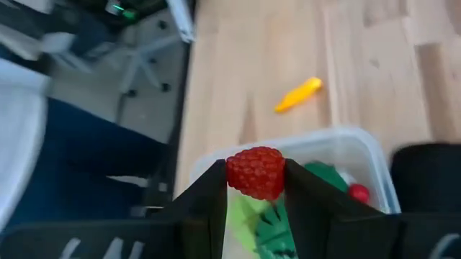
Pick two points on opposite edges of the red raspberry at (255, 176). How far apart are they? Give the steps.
True size ~ 2.2 cm
Endpoints: (255, 147), (255, 198)
Apparent size = 198 - 147 = 51 px
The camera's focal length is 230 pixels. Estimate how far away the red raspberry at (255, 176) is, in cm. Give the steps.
Depth = focal length * true size / apparent size = 230 * 2.2 / 51 = 9.9 cm
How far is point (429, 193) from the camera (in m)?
0.185
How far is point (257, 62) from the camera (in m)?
0.342
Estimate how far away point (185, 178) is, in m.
0.349
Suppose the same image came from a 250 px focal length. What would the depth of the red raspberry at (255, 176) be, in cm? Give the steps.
Depth = focal length * true size / apparent size = 250 * 2.2 / 51 = 10.8 cm
